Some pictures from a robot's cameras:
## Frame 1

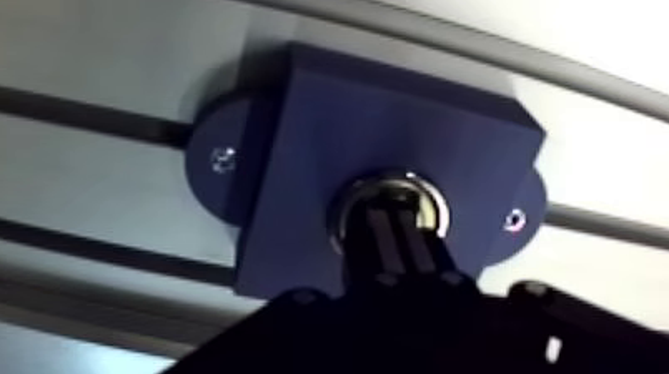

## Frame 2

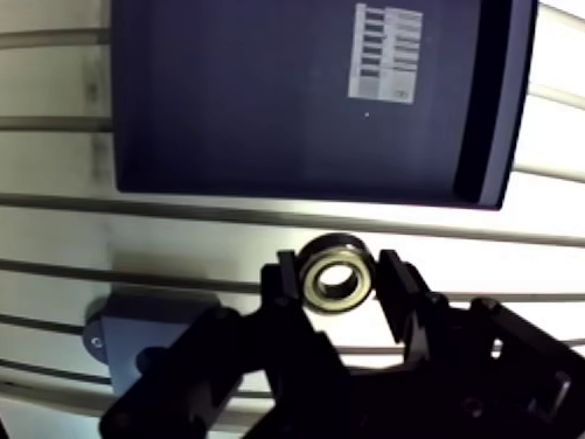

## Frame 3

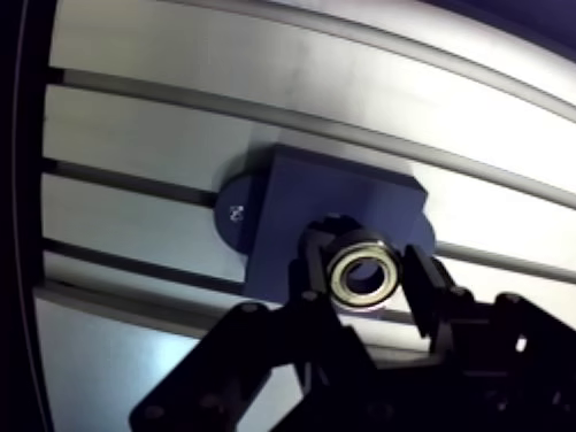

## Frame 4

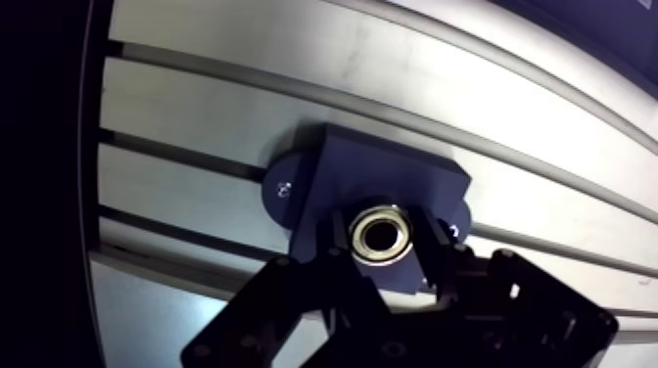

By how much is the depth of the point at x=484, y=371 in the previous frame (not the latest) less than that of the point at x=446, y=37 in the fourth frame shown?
8.2 cm.
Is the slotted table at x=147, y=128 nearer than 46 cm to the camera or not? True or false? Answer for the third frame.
True.
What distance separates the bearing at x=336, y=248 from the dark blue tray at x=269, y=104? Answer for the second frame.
9.3 cm.
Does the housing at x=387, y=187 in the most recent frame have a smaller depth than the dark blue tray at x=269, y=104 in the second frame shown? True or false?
True.
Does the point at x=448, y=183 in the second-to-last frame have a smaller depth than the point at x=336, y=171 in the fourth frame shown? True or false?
False.
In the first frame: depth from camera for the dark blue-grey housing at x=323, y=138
17.0 cm.
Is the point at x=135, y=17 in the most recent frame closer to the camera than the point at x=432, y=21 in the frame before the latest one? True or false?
True.
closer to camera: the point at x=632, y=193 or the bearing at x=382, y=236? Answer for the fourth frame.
The bearing at x=382, y=236.
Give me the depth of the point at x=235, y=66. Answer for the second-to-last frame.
20.0 cm.
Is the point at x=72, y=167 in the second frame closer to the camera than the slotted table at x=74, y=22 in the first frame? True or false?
False.
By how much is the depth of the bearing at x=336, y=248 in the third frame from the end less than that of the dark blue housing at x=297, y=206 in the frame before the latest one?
2.9 cm.
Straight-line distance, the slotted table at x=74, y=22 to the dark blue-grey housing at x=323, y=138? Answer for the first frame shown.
8.0 cm.
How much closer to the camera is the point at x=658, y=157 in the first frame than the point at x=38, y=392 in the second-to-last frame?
5.6 cm.
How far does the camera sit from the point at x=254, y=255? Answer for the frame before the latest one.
21.2 cm.
